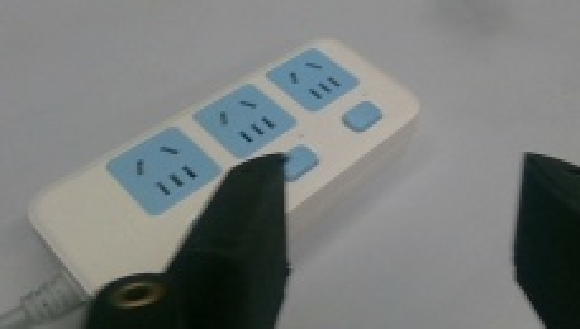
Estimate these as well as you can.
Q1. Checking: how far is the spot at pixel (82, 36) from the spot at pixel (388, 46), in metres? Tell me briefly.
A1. Approximately 0.176 metres.

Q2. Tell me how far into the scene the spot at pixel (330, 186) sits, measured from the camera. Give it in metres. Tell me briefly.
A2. 0.232 metres.

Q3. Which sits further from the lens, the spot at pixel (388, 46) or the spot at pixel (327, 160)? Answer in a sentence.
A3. The spot at pixel (388, 46) is more distant.

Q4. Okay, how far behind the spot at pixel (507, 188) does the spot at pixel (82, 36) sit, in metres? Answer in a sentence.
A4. The spot at pixel (82, 36) is farther by 0.055 metres.

